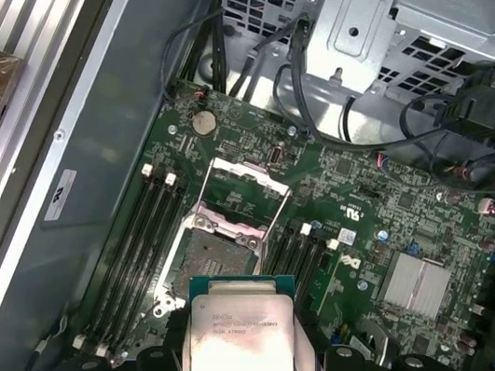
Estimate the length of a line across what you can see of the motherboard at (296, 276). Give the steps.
Real size ~ 30.8 cm
Opposite edges: (119, 209), (475, 345)
Apparent size = sqrt((475 - 119)**2 + (345 - 209)**2) = 381 px
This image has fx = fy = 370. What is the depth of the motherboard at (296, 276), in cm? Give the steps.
Distance = focal length * real size / apparent size = 370 * 30.8 / 381 = 29.9 cm
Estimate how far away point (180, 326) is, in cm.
13.7
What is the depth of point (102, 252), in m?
0.312
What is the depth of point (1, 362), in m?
0.212
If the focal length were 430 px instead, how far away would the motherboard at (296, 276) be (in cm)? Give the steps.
Distance = focal length * real size / apparent size = 430 * 30.8 / 381 = 34.8 cm
